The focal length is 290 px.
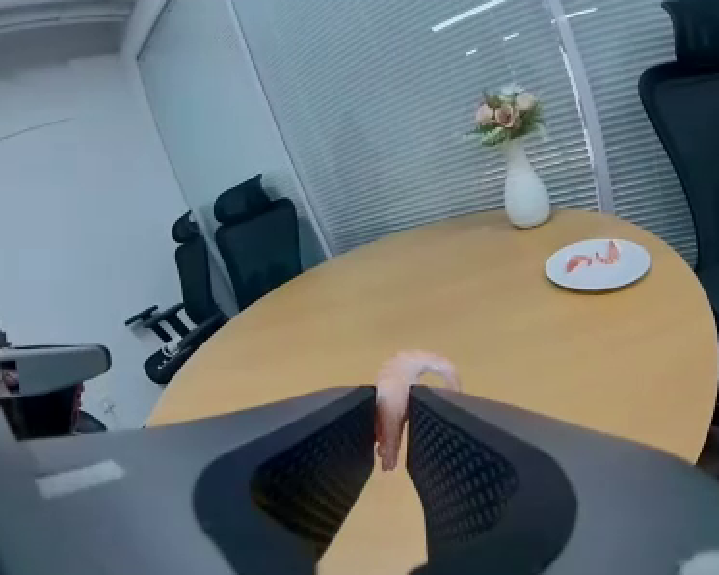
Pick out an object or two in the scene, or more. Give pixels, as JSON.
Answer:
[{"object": "shrimp", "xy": [396, 402]}]

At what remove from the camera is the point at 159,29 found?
1.207m

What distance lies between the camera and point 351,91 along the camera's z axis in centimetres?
86.5

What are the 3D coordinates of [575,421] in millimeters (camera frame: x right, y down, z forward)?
(172, 116, 194)

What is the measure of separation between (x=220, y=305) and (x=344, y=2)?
6.192 ft

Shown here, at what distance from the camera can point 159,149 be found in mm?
1704

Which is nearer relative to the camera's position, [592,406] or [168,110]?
[592,406]

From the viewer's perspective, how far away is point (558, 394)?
8.82 inches

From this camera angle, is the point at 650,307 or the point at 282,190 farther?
the point at 282,190

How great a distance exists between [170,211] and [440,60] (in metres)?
1.943

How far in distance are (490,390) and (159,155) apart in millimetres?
2327

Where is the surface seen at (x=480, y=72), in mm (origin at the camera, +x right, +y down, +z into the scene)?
(329, -593, 631)

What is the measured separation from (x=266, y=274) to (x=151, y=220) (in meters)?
1.149

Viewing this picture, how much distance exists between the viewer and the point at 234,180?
1.423m

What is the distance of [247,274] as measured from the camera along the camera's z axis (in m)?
1.390

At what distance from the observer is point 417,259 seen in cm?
67.4

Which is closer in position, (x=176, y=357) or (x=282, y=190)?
(x=282, y=190)

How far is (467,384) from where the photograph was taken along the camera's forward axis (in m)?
0.290
